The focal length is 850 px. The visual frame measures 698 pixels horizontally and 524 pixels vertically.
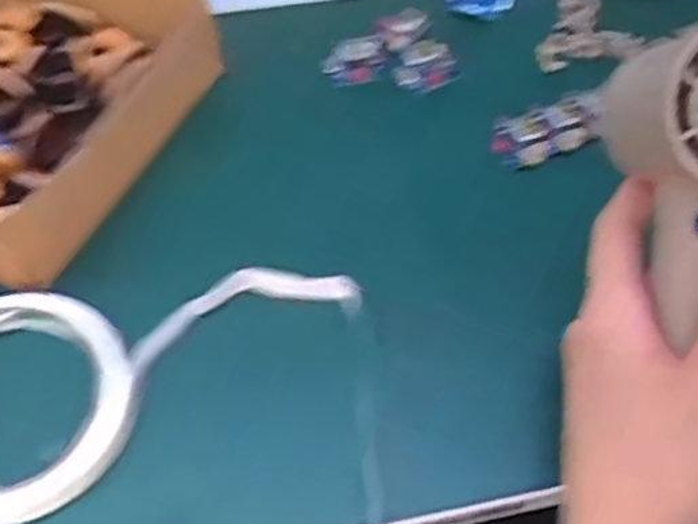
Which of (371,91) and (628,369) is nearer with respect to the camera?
(628,369)

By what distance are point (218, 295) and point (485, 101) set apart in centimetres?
18.4

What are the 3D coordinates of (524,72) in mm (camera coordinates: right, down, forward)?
(95, -103, 459)

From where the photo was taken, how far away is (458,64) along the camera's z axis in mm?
452

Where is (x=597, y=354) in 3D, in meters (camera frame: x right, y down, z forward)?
(0.089, 0.033, 0.302)

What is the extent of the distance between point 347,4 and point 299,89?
2.84 inches

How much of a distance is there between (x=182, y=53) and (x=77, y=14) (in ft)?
0.22

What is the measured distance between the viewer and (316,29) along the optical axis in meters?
0.47

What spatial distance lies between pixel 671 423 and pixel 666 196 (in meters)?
0.08

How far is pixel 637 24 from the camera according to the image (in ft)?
1.57

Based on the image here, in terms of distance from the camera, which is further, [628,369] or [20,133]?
[20,133]

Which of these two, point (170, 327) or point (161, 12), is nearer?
point (170, 327)

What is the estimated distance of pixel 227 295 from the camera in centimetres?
37.6

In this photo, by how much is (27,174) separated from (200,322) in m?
0.11

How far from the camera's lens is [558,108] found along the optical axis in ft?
1.40

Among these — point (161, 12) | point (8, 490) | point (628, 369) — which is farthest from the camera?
point (161, 12)

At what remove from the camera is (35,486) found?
12.95 inches

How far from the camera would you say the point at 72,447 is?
0.34 meters

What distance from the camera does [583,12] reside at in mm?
482

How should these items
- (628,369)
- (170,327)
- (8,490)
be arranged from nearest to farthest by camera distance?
(628,369) → (8,490) → (170,327)

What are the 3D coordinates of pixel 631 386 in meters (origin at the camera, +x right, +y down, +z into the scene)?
(0.096, 0.042, 0.289)

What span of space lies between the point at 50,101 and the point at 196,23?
3.23 inches

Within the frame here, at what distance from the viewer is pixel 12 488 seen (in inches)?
12.87
